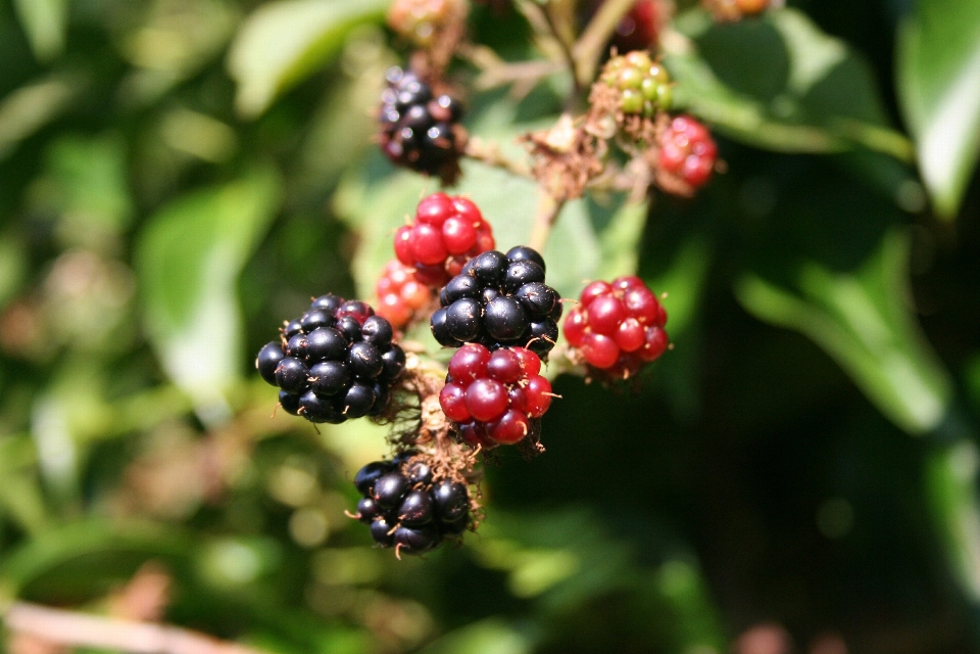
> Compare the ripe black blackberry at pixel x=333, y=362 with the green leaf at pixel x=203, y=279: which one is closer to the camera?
The ripe black blackberry
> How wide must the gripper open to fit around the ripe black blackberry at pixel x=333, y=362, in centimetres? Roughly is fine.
2 centimetres
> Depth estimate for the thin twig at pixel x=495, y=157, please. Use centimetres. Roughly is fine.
20 centimetres
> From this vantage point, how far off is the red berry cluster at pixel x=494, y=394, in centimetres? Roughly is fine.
16 centimetres
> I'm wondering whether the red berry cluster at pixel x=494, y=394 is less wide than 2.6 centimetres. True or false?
True
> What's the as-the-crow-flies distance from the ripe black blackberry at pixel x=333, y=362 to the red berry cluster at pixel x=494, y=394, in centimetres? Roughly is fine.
2 centimetres
